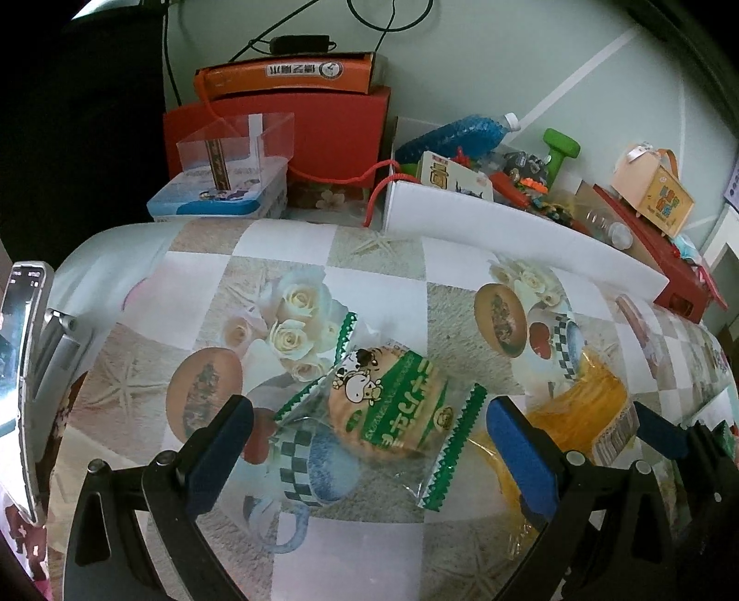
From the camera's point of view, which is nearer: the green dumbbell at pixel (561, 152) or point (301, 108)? point (301, 108)
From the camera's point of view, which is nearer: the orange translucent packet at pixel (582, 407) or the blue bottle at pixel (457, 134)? the orange translucent packet
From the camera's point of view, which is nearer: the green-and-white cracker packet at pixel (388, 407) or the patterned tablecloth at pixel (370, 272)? the green-and-white cracker packet
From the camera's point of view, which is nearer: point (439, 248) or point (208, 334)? point (208, 334)
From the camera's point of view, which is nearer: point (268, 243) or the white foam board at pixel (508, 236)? point (268, 243)
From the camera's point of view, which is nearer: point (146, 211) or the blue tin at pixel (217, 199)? the blue tin at pixel (217, 199)
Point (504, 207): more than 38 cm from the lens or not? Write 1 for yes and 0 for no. 0
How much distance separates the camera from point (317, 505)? roughly 9.9 cm
